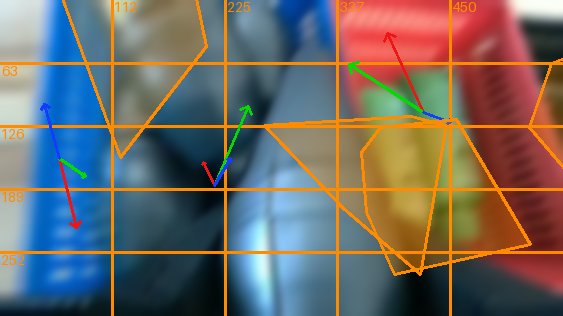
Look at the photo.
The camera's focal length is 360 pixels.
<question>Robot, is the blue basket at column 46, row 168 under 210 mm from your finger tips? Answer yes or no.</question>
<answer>Yes.</answer>
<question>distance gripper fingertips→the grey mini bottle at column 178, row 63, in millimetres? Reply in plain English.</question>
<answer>Estimated at 63 mm.</answer>
